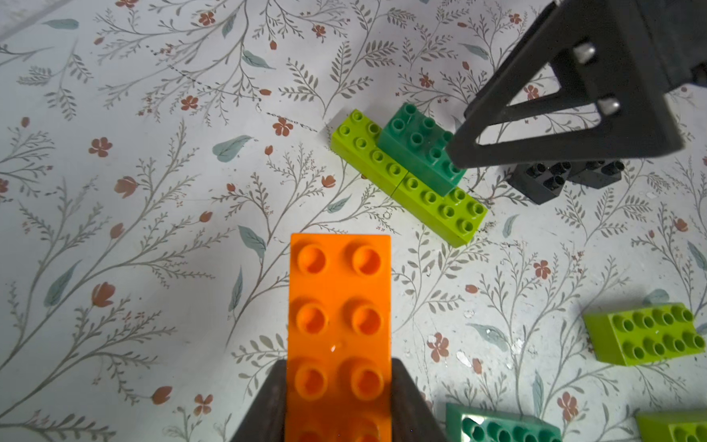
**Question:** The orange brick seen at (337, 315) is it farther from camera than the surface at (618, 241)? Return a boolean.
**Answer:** false

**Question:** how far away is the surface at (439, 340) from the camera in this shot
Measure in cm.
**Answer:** 19.3

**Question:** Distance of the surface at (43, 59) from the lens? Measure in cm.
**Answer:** 21.9

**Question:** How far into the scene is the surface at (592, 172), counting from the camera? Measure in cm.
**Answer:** 23.0

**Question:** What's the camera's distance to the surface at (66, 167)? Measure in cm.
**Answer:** 19.5

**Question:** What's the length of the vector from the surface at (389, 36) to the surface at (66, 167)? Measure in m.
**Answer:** 0.296

